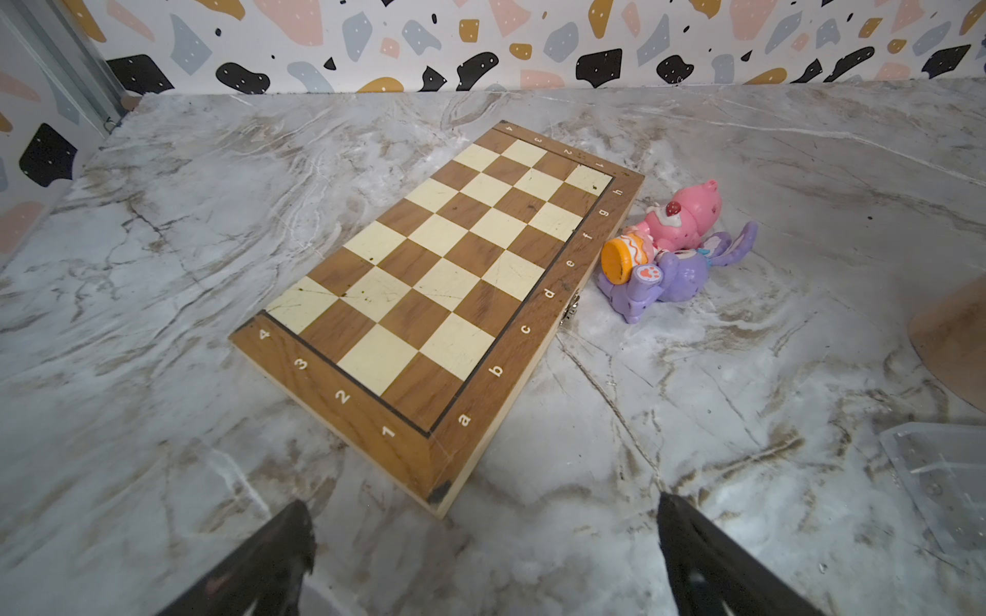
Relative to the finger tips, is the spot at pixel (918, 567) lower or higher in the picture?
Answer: Lower
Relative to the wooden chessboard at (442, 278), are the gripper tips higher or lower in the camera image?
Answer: Lower
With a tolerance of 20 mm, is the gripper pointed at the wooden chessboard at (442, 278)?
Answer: No
